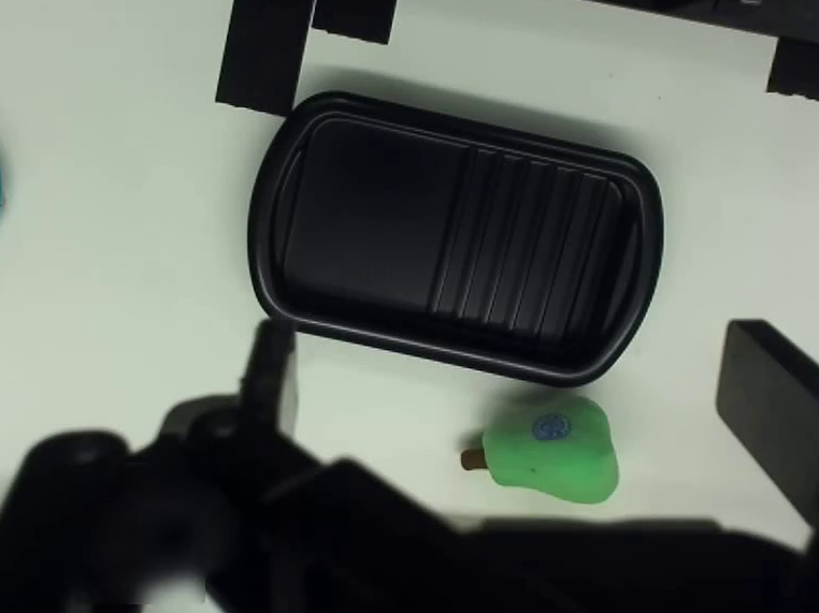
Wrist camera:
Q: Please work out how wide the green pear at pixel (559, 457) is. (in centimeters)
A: roughly 8.4 cm
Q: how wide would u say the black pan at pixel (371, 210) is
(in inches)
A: roughly 6.2 in
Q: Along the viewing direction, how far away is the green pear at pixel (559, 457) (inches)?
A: roughly 19.3 in
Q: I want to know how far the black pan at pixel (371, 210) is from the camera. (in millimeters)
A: roughly 525 mm
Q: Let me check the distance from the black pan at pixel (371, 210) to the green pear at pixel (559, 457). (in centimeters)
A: roughly 19.7 cm
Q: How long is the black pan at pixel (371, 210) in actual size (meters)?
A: roughly 0.264 m
